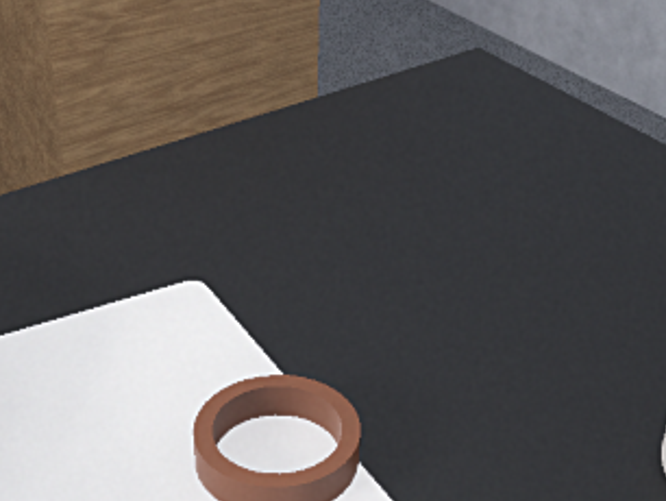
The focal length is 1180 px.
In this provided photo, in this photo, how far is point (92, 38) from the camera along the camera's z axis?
186.2 cm

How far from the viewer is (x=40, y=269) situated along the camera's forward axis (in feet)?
2.844

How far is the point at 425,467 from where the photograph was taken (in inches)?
27.80

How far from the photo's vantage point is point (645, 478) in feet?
2.304

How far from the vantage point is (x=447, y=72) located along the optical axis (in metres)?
1.166

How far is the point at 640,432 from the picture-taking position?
0.737m

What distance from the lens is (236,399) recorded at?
72.0 centimetres

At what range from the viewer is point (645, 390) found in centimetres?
77.1

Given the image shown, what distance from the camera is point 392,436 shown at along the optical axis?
0.728 m
